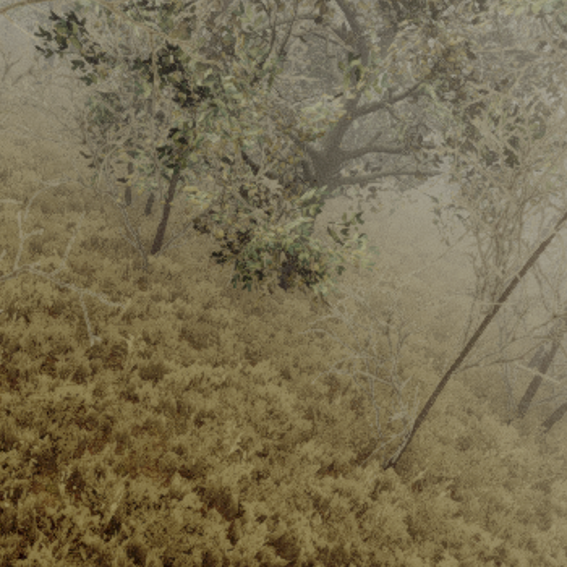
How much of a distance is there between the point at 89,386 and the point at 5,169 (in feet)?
25.1

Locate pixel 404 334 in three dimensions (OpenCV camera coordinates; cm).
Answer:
(143, 62, 635)

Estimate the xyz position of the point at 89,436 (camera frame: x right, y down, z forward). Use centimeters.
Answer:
(-225, 177, 580)

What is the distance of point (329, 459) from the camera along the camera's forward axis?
270 inches

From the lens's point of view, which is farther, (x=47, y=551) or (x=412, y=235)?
(x=412, y=235)

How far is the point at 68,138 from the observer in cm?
1490

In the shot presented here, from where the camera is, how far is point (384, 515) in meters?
6.33

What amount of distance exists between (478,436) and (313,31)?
23.2 ft

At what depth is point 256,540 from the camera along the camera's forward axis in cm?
537

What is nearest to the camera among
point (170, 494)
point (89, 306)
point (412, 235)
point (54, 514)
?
point (54, 514)

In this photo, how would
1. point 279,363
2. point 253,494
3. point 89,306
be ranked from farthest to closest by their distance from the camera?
point 279,363
point 89,306
point 253,494

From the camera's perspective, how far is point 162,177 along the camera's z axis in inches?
352

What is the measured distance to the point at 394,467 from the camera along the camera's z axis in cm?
751

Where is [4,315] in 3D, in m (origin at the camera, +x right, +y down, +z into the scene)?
(-3.81, 0.44, 6.78)

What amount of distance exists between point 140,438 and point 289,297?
5.87 meters

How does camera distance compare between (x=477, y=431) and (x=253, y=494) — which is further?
(x=477, y=431)

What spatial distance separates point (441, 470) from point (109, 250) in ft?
23.6

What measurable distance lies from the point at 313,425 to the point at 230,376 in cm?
146

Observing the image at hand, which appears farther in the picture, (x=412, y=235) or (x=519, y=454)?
(x=412, y=235)

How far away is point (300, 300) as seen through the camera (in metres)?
10.8

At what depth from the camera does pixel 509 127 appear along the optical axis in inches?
266

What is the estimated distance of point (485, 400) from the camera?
1065 cm

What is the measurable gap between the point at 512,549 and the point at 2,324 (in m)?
7.25
